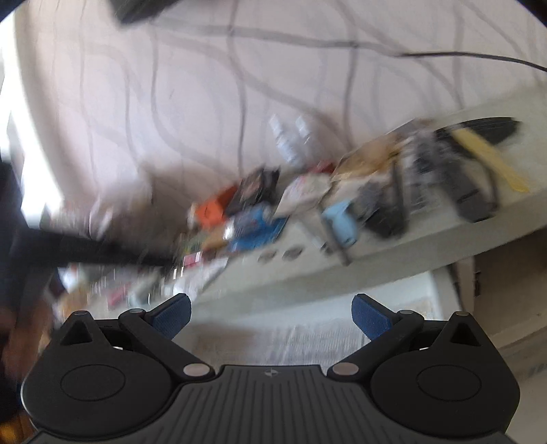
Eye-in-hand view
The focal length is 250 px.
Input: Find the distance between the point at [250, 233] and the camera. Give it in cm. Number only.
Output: 29.4
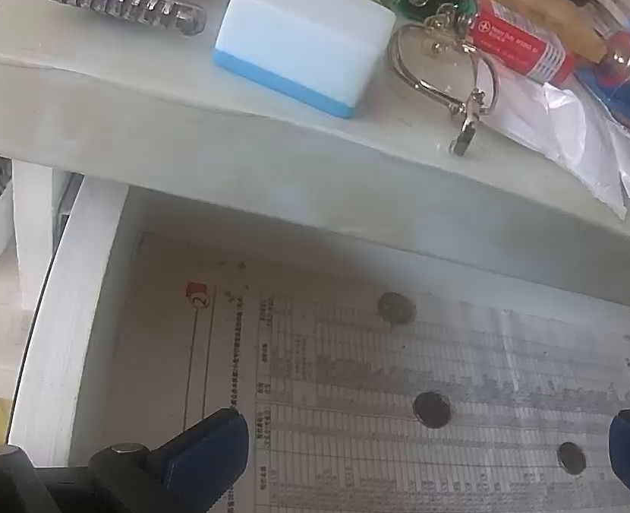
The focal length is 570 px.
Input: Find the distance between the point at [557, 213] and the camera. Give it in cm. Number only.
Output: 15.1
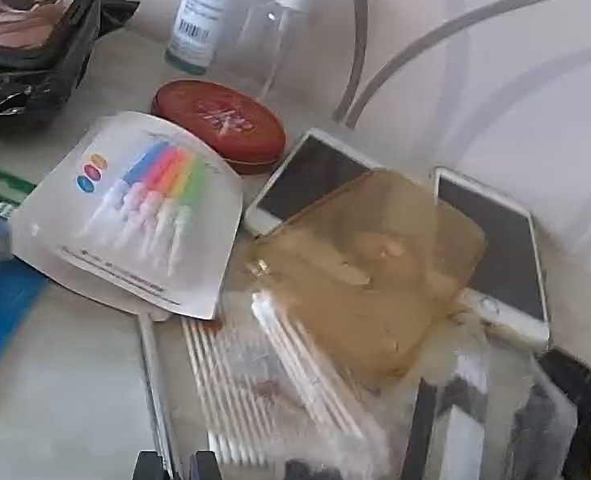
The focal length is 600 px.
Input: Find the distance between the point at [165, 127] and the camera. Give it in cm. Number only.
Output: 26.3
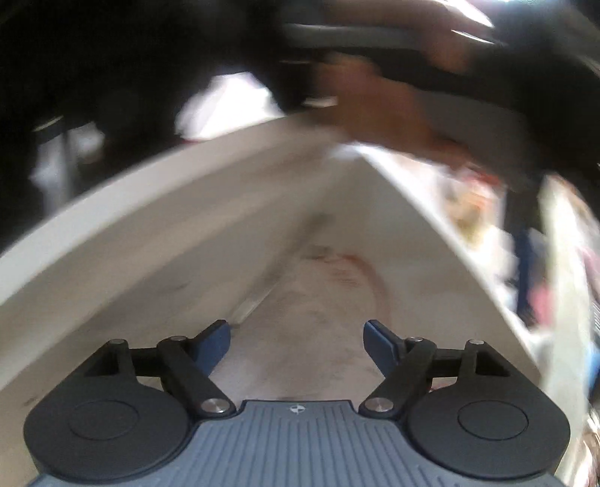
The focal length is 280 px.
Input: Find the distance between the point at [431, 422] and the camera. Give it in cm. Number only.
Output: 4.7
